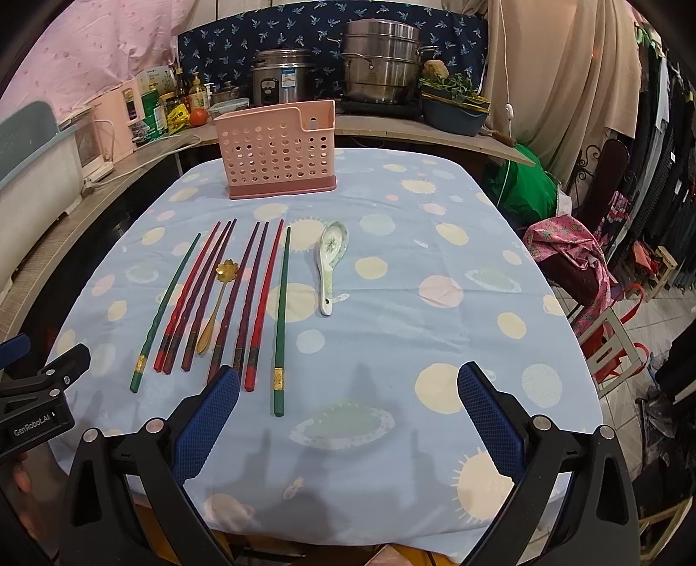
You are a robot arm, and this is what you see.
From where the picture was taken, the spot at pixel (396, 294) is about 269 mm away.
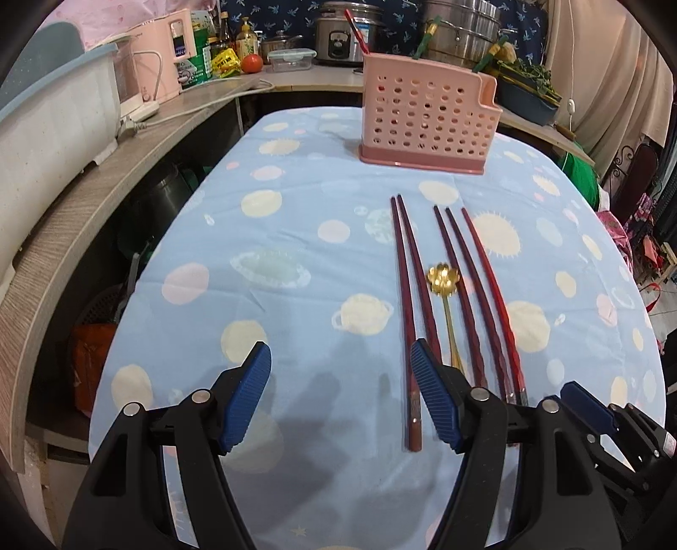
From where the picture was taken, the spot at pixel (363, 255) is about 223 mm away.
